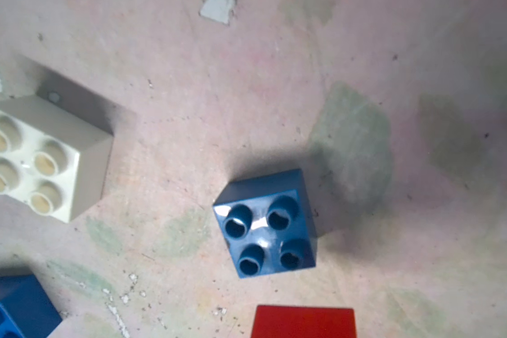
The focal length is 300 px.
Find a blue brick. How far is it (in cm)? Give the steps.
Pixel: (262, 211)
Endpoints: (223, 234), (311, 216)
Size in the image = √((311 − 223)² + (234 − 216)²) = 90 px
True size ≈ 3.2 cm
Depth = focal length × true size / size in the image = 300 × 3.2 / 90 = 10.7 cm
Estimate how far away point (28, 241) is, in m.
0.152
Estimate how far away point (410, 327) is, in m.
0.152
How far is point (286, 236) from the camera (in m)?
0.109
